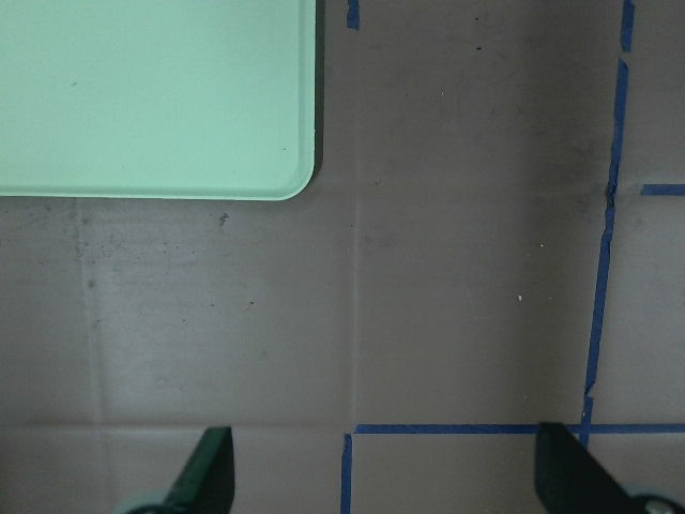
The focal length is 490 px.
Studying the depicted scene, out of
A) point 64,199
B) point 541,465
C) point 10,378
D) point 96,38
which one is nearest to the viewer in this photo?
point 541,465

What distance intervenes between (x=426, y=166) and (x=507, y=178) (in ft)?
0.247

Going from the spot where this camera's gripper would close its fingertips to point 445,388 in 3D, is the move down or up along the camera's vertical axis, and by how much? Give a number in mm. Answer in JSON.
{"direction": "down", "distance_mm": 73}

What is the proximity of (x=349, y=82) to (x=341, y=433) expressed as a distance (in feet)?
1.099

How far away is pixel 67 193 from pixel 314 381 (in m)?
0.285

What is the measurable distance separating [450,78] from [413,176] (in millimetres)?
90

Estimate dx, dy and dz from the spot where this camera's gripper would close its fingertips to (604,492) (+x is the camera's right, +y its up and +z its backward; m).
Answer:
(0.046, 0.006, 0.049)

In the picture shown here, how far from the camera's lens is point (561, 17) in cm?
42.5

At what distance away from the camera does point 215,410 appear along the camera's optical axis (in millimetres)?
488

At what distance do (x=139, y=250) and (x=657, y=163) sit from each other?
18.99 inches

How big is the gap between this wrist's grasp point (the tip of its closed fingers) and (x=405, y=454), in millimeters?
374

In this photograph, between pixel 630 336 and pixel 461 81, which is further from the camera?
pixel 630 336

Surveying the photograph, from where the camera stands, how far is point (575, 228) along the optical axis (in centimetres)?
46.1

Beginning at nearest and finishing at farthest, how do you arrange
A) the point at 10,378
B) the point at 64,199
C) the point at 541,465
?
1. the point at 541,465
2. the point at 64,199
3. the point at 10,378

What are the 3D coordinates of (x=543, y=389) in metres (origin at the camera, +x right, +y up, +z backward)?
(0.193, -0.135, -0.491)

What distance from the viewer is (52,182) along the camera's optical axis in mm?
440

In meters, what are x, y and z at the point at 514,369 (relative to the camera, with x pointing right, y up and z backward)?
(0.162, -0.115, -0.487)

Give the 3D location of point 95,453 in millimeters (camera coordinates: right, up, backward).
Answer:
(-255, -201, -495)

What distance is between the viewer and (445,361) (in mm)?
483

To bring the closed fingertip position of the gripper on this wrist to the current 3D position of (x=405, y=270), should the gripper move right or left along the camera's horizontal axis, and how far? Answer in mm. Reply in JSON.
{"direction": "right", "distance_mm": 42}

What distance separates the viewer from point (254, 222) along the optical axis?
1.488 feet

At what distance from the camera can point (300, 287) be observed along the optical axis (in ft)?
1.530

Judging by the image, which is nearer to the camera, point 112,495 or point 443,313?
point 443,313

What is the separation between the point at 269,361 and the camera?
0.480 metres

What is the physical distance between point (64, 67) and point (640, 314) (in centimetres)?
57.3

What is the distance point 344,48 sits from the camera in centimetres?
42.6

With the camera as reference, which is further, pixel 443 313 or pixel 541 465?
pixel 443 313
